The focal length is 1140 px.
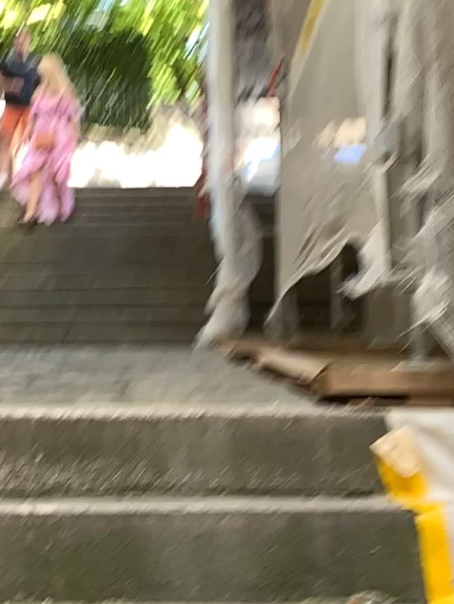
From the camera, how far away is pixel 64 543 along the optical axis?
2027mm

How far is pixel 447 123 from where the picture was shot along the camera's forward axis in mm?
2262

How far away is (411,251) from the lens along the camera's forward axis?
2.60m

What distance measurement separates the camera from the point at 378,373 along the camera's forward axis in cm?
253

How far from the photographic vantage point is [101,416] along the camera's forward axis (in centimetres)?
225

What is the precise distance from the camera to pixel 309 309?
4.46 metres

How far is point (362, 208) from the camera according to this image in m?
3.26

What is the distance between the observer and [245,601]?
6.25ft

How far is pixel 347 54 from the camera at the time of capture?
3.65 m

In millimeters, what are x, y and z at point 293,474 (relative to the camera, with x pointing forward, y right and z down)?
(2273, 133, 343)
